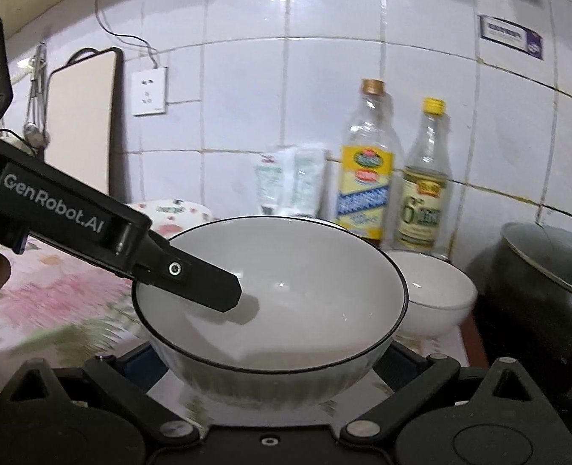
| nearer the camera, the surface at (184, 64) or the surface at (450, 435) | surface at (450, 435) |
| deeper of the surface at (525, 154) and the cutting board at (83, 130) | cutting board at (83, 130) |
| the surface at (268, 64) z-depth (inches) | 18.4 |
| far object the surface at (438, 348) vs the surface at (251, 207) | surface at (251, 207) |
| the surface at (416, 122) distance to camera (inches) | 17.2 |
